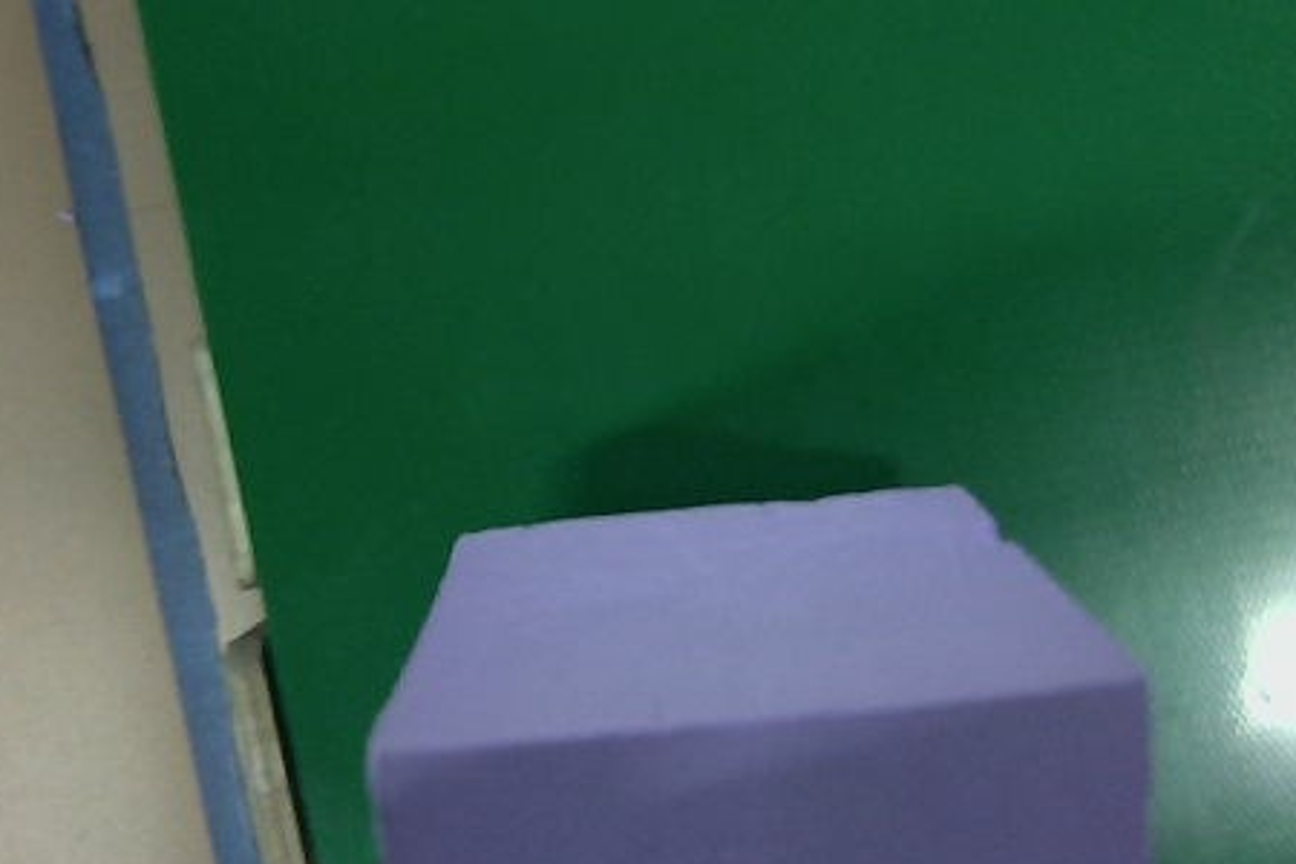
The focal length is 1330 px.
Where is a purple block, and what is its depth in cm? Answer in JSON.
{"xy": [770, 779], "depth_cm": 10.8}
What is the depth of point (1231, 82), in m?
0.159
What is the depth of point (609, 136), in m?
0.165
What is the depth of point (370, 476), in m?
0.168
